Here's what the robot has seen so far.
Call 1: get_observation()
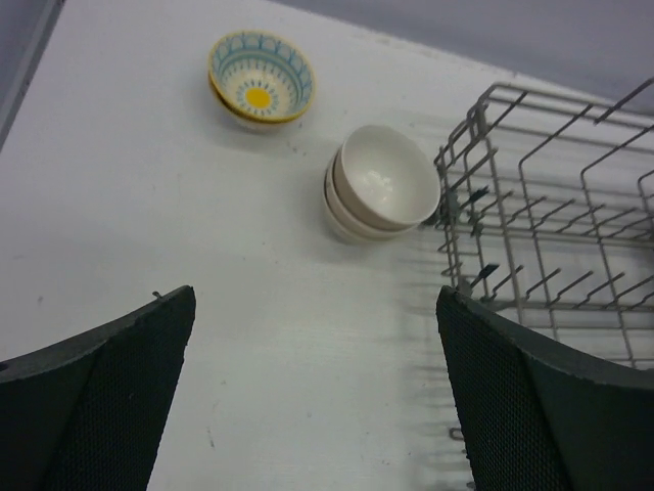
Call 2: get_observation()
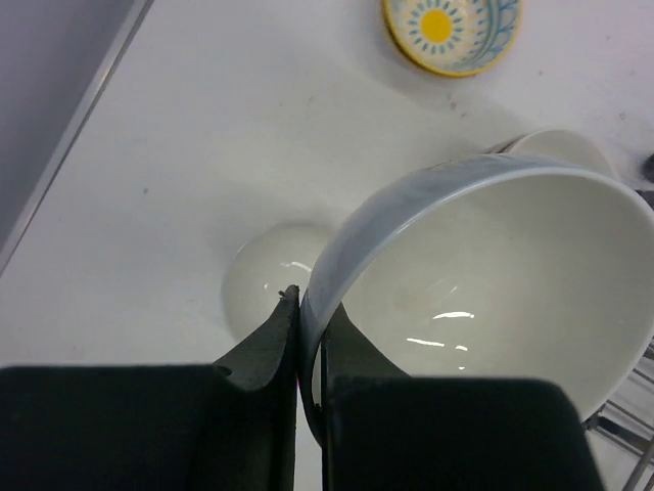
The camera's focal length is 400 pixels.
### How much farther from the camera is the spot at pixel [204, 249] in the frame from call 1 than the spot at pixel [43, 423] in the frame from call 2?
40 centimeters

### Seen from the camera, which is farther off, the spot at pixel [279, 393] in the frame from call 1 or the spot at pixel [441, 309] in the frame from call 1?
The spot at pixel [279, 393] in the frame from call 1

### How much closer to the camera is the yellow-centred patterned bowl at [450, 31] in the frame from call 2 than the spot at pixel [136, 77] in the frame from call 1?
10 centimeters

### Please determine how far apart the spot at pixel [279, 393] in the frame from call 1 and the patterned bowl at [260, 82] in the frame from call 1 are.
36 centimeters

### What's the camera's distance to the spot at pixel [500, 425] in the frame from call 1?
10 centimeters

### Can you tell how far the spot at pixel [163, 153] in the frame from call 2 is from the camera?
38 centimeters

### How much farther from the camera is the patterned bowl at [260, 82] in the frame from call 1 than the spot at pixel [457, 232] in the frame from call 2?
33 centimeters

